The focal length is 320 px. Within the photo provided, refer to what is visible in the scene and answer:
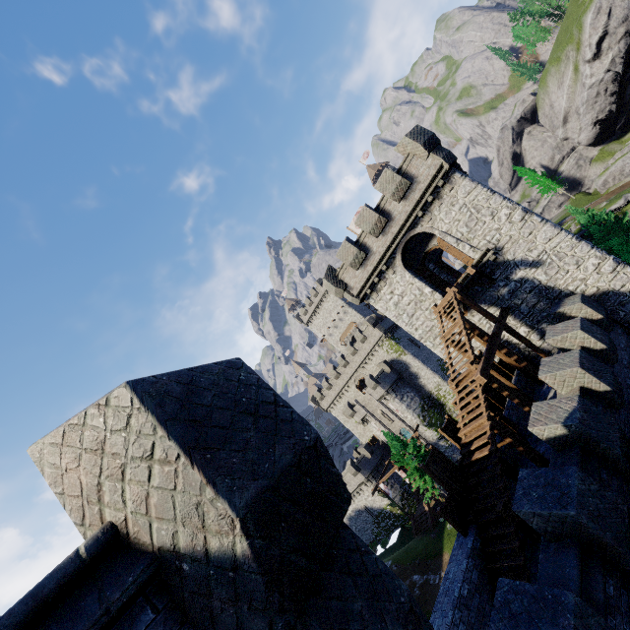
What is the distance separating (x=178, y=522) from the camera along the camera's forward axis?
198 cm

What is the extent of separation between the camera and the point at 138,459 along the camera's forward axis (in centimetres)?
211

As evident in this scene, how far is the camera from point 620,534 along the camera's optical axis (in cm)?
662

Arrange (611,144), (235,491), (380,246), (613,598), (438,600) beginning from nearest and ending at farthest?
1. (235,491)
2. (613,598)
3. (438,600)
4. (380,246)
5. (611,144)

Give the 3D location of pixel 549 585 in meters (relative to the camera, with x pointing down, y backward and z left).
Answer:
(5.64, -6.57, -4.90)

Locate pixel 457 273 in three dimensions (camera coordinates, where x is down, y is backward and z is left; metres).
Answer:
(-3.58, -26.94, -12.16)

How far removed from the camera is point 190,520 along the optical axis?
1948 mm

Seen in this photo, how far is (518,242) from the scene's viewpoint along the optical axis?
694 inches

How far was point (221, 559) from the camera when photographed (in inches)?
73.4

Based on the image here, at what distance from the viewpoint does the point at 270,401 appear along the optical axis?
303 centimetres

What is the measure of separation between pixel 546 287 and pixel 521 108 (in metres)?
73.3

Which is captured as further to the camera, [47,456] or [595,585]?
[595,585]

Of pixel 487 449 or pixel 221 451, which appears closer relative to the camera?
pixel 221 451

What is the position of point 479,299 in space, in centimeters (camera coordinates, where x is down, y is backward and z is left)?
(-93, -1917, -1004)

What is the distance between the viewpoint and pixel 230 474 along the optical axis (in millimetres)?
2023

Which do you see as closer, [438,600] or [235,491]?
[235,491]

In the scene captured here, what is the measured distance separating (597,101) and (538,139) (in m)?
13.2

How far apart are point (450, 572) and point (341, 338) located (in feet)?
189

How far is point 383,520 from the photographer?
49688mm

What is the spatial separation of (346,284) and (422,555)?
3003 centimetres

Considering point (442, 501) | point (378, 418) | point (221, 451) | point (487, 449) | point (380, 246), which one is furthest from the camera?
point (378, 418)

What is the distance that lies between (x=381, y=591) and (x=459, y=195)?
2025 cm

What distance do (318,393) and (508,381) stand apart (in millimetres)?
46073
